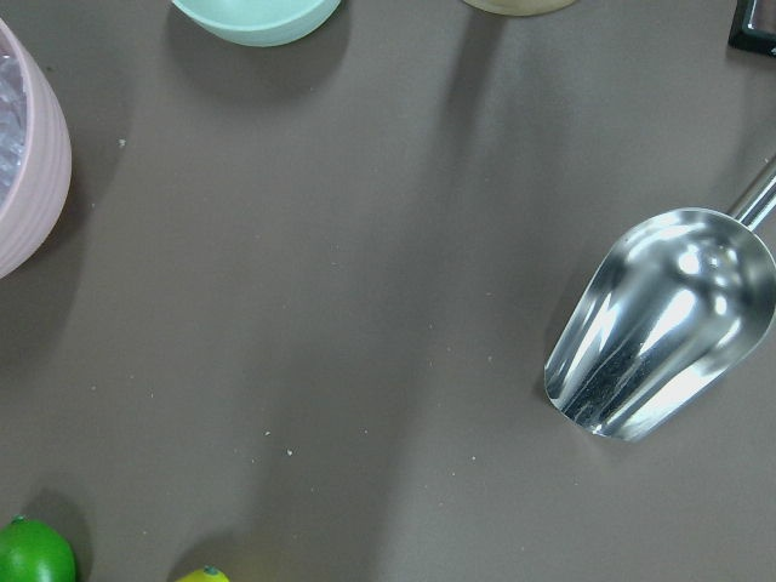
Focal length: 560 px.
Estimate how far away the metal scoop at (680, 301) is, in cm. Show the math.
True size ≈ 9.8 cm
Edge pixels: (626, 233), (732, 367)
Apparent size = √((732 − 626)² + (367 − 233)²) = 171 px
Depth = focal length × true size / apparent size = 560 × 9.8 / 171 = 32.1 cm
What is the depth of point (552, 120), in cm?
38.1
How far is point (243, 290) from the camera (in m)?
0.380
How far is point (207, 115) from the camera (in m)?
0.398
